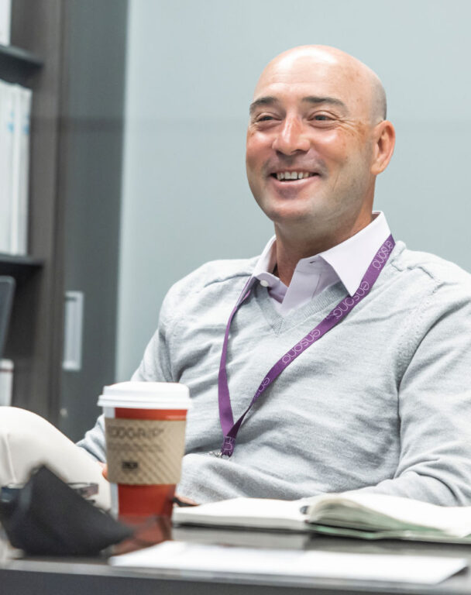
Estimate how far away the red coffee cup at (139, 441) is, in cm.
214.3
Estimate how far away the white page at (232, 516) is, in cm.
202.4
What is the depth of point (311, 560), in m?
1.59
